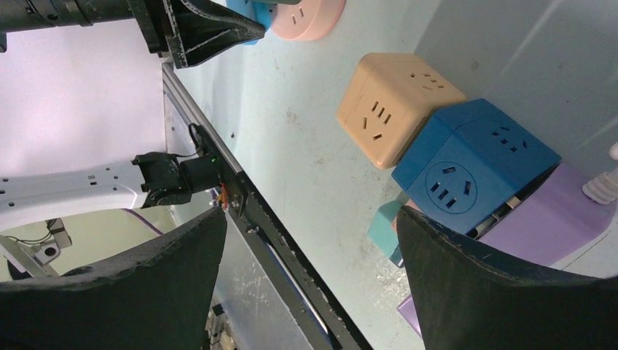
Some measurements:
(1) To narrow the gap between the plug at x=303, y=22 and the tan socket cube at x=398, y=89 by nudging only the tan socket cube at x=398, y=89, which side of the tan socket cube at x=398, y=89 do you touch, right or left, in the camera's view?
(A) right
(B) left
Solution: A
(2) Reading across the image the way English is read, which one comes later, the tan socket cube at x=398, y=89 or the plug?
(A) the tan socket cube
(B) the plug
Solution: A
